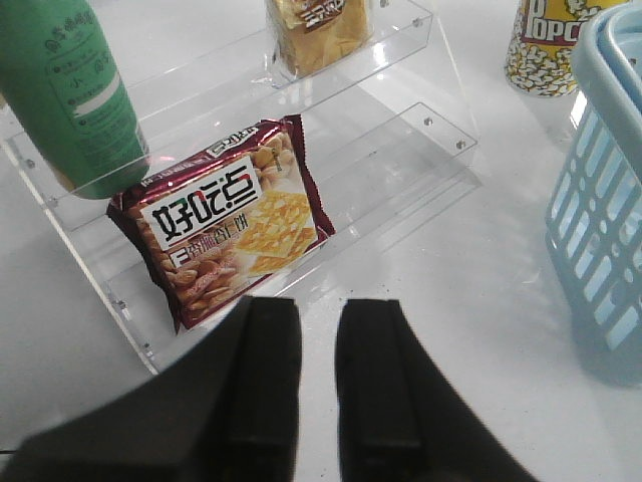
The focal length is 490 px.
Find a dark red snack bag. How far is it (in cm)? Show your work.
Location: (222, 220)
Endpoints: (147, 265), (307, 169)
Apparent span = sqrt((307 - 147)^2 + (265 - 169)^2) = 187 px
Physical span ≈ 13.3 cm
Distance from the camera = focal length * physical span / apparent span = 490 * 13.3 / 187 = 34.9 cm
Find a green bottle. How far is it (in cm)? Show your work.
Location: (61, 84)
Endpoints: (15, 114), (117, 72)
Apparent span = sqrt((117 - 15)^2 + (114 - 72)^2) = 110 px
Physical span ≈ 6.2 cm
Distance from the camera = focal length * physical span / apparent span = 490 * 6.2 / 110 = 27.6 cm
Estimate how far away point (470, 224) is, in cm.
44.8
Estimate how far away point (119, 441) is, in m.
0.063
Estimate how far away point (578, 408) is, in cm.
34.8
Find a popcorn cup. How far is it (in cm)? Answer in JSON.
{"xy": [547, 27], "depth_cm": 49.2}
